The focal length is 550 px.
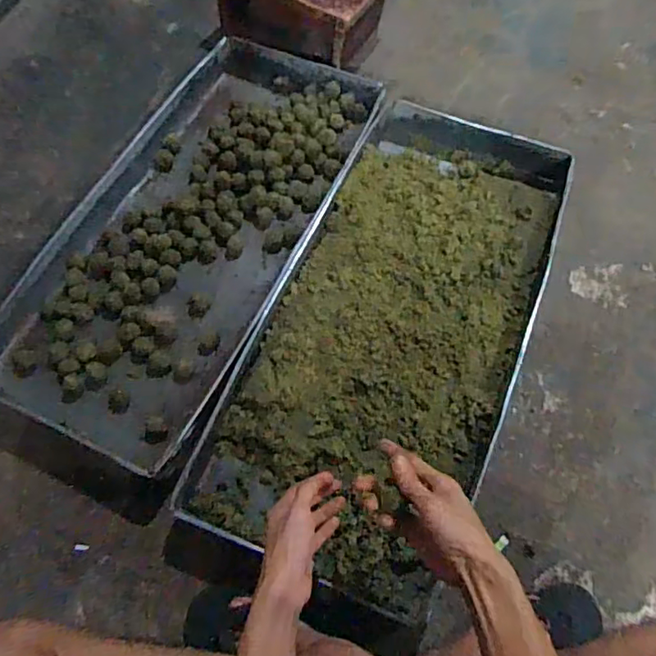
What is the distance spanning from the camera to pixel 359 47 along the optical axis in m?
1.115

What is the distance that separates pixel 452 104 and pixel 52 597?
106.8 centimetres

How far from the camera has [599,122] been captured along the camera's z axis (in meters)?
1.073

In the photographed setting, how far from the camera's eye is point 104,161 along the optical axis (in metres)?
1.044

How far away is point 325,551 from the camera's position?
2.402 feet

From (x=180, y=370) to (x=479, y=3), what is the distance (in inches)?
42.08

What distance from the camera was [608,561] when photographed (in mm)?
745

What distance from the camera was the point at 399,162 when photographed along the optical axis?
1.007 m

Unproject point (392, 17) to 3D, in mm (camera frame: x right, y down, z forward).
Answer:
(142, -686, 1223)

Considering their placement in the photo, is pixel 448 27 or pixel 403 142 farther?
pixel 448 27

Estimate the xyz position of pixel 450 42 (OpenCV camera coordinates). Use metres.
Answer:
(0.262, -0.612, 1.183)

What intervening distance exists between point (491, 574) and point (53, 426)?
0.639m

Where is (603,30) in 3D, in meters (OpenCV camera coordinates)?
(0.639, -0.691, 1.285)

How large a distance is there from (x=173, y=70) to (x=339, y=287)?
26.31 inches

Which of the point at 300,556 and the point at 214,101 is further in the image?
the point at 214,101

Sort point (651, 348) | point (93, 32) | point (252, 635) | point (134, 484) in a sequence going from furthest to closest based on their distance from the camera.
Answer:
point (93, 32) > point (651, 348) > point (134, 484) > point (252, 635)

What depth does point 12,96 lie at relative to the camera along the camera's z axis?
1.088 m

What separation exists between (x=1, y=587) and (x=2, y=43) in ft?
3.432

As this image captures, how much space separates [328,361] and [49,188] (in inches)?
24.57

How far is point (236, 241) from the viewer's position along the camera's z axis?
0.942 metres

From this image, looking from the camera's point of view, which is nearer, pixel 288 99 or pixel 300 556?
pixel 300 556

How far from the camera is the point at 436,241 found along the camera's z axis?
0.915 meters

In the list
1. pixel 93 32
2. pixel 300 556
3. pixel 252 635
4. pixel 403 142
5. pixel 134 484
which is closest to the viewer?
pixel 252 635
